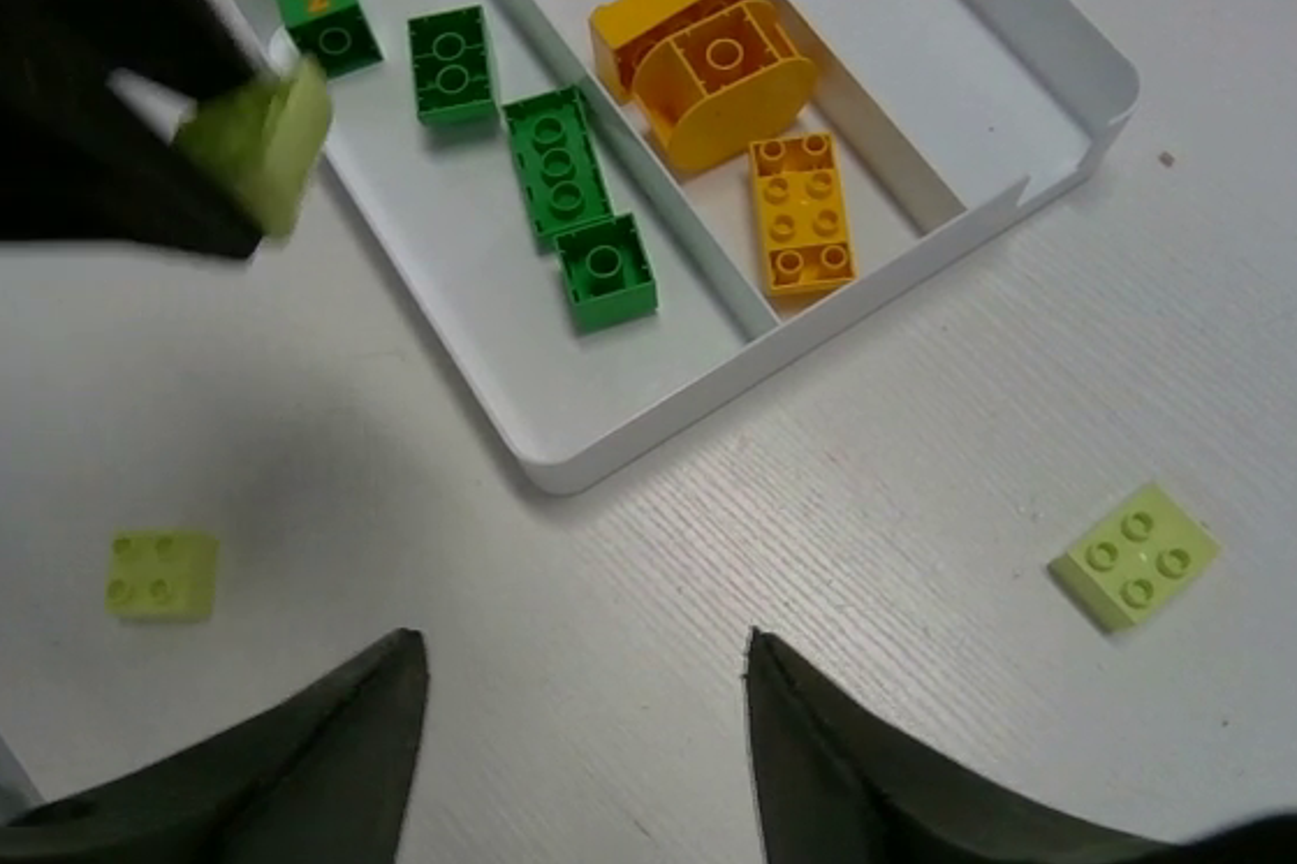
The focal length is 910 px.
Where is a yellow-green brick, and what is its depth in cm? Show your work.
Location: (1145, 552)
Opposite edges: (1082, 606), (1186, 517)
Size in pixels = √((1186 − 1082)² + (606 − 517)²) = 137 px
Real size ≈ 4.4 cm
Distance from the camera = focal length × real size / size in pixels = 910 × 4.4 / 137 = 29.2 cm
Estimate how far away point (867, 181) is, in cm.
35.7
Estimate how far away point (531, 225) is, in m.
0.355
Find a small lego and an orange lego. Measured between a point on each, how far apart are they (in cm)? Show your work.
Small lego: at (163, 575), depth ≈ 32.5 cm
Orange lego: at (795, 174), depth ≈ 34.0 cm
Difference in the image plane ≈ 27.5 cm
Depth difference = 34.0 − 32.5 = 1.5 cm
Distance = √(difference in the image plane² + depth difference²) = √(27.5² + 1.5²) = 27.5 cm
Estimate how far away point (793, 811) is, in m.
0.109
